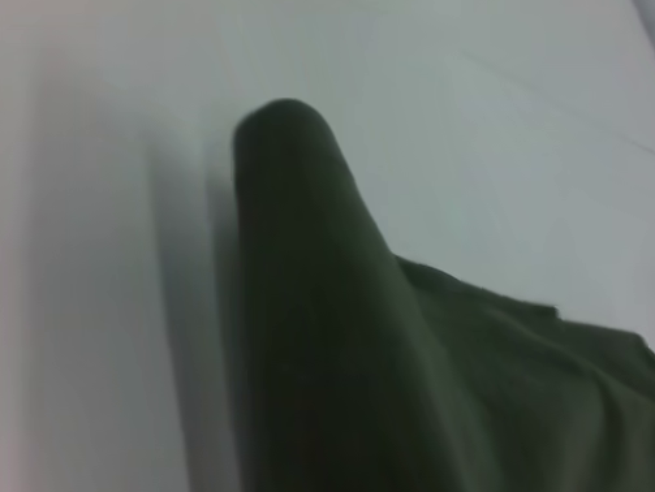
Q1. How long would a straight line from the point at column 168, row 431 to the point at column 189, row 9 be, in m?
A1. 0.164 m

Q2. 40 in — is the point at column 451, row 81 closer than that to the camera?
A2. yes

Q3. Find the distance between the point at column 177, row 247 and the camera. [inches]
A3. 9.4 in

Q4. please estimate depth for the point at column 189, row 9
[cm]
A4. 29.7 cm

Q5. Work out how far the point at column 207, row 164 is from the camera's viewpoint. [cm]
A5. 26.7 cm

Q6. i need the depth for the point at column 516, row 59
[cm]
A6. 53.9 cm

